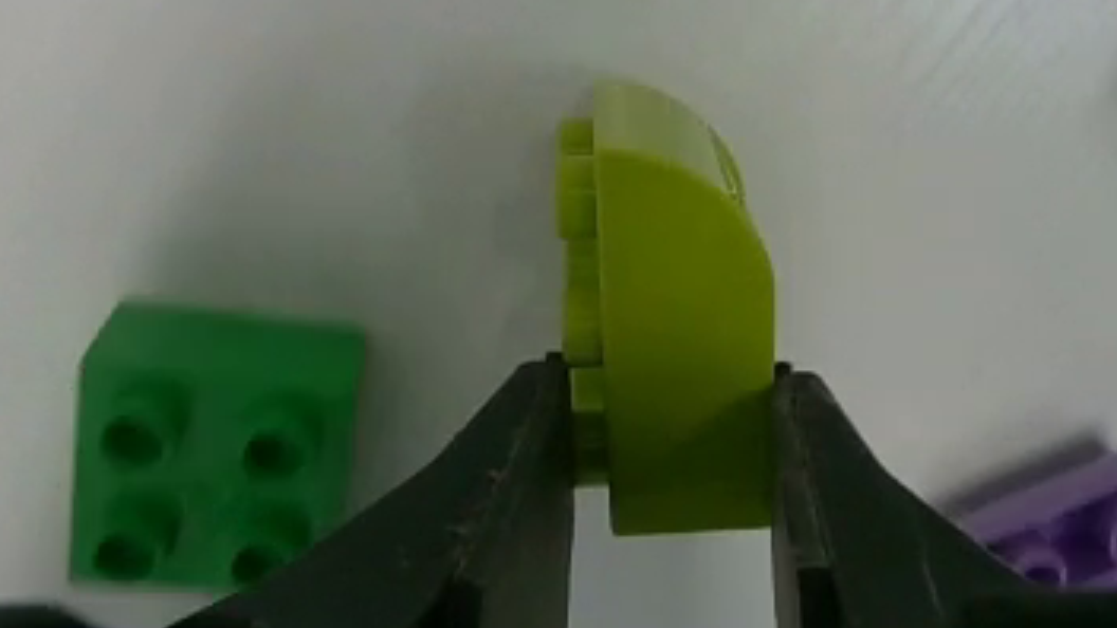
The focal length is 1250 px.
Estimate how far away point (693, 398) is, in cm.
14.5
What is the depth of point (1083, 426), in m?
0.195
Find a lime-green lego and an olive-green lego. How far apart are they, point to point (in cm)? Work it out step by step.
Lime-green lego: pixel (667, 268), depth ≈ 14.0 cm
Olive-green lego: pixel (217, 413), depth ≈ 15.0 cm
Offset across the image ≈ 5.8 cm
Depth offset = 15.0 - 14.0 = 1.0 cm
Total distance = √(offset across the image² + depth offset²) = √(5.8² + 1.0²) = 5.9 cm
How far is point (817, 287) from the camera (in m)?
0.179
